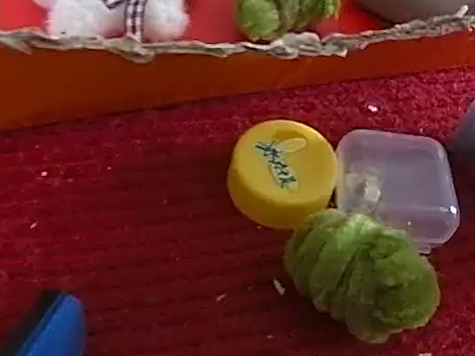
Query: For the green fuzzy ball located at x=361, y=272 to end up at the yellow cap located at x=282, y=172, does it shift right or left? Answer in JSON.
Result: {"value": "left"}
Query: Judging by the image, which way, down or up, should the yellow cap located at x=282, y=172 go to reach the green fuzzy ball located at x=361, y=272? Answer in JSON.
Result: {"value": "down"}
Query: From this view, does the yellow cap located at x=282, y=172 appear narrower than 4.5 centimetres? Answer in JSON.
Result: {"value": true}
